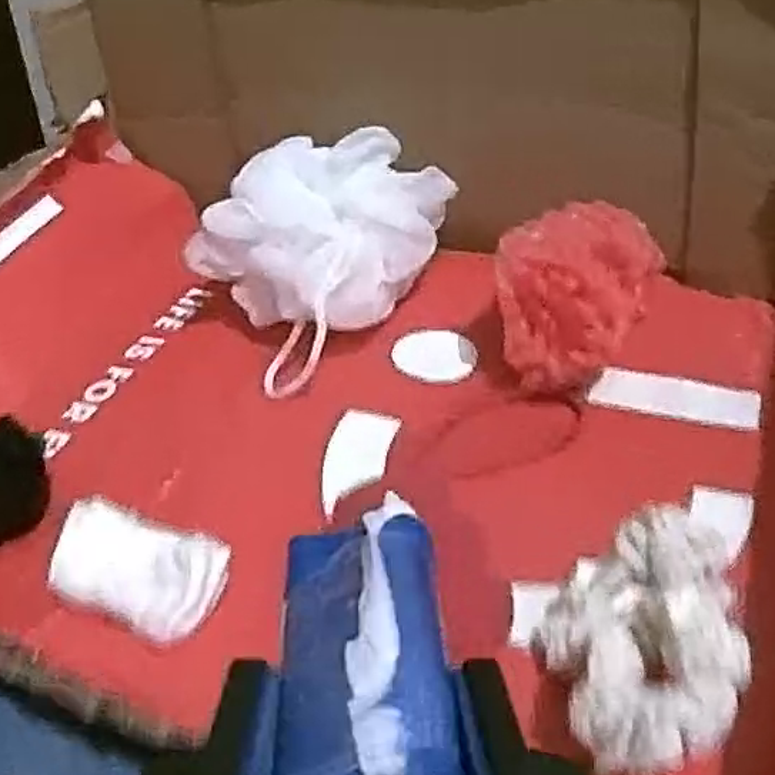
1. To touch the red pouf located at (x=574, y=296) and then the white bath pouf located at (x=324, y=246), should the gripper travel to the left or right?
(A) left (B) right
A
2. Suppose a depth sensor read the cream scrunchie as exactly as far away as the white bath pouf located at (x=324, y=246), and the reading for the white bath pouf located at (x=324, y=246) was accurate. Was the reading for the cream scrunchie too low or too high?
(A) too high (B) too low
A
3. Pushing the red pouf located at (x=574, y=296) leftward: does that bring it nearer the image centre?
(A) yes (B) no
A
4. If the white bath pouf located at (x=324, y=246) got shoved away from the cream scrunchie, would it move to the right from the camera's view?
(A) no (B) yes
A
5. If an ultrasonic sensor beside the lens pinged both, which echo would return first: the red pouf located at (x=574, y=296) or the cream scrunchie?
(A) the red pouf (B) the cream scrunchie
B
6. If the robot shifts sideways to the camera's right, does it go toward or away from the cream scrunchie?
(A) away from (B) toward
B
